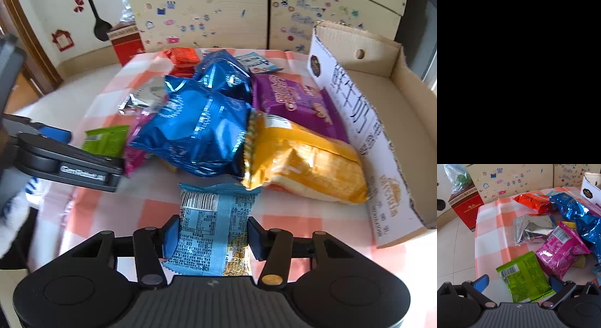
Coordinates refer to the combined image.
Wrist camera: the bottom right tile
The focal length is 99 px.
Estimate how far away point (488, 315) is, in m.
0.046
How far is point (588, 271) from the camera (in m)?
0.144
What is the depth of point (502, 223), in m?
0.222
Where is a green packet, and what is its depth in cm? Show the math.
Location: (525, 278)
Edge pixels: (508, 289), (543, 271)
Apparent span = sqrt((543 - 508)^2 + (289 - 271)^2) = 39 px
Physical span: about 5.9 cm
Depth = focal length * physical span / apparent span = 99 * 5.9 / 39 = 15.0 cm
